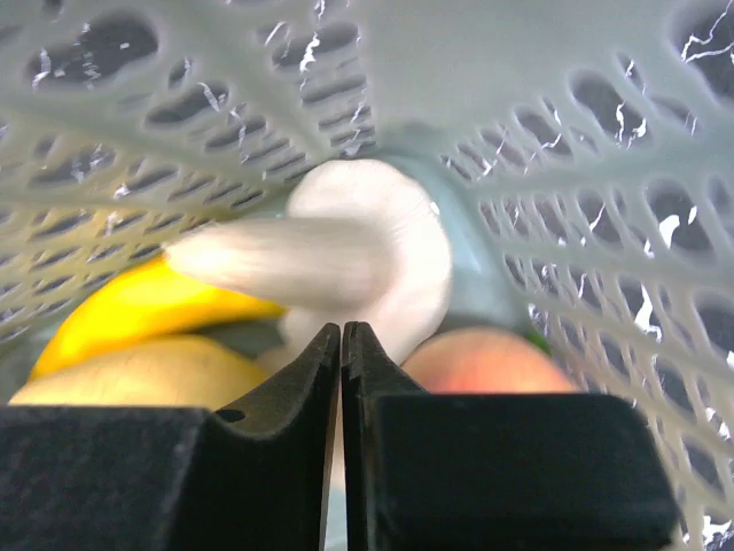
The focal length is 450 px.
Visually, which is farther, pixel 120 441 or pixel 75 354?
pixel 75 354

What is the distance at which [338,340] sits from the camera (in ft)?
0.44

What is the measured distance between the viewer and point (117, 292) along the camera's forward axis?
6.32 inches

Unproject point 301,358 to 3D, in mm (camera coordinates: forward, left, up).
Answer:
(107, 16, -19)

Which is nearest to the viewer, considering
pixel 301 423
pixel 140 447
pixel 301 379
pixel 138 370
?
pixel 140 447

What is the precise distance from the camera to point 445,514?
0.105 feet

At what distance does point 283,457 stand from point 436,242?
123mm

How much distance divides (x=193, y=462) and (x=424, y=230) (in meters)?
0.14

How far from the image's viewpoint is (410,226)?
0.17m

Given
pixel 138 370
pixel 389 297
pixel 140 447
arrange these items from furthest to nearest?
pixel 389 297 → pixel 138 370 → pixel 140 447

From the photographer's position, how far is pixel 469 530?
0.03 metres

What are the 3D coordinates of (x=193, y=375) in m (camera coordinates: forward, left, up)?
(0.135, 0.052, -0.029)

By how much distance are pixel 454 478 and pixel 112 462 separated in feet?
0.08

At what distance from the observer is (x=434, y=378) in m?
0.15

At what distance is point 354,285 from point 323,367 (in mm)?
50

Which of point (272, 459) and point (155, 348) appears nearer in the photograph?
point (272, 459)

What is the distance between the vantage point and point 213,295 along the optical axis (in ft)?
0.52

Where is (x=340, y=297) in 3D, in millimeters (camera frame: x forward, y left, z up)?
(153, 9, -6)

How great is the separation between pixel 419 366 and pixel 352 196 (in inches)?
2.64

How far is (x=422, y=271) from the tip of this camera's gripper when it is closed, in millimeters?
38

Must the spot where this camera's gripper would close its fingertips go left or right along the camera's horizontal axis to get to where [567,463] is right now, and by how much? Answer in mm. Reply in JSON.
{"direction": "right", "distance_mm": 22}

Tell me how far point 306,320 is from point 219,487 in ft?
0.40

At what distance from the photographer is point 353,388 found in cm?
8.9

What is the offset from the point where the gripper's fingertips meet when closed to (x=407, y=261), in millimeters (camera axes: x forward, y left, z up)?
(15, -23, 24)

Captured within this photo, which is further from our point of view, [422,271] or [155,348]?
[422,271]

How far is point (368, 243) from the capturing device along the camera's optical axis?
0.16m
